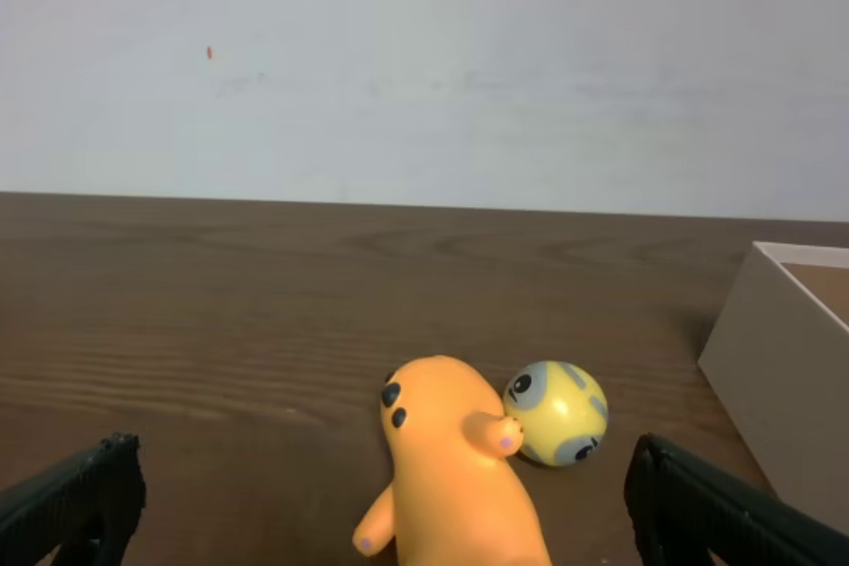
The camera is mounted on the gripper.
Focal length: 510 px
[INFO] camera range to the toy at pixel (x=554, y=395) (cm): 28.1
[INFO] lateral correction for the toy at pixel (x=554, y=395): right
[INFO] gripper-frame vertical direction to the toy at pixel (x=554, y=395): down
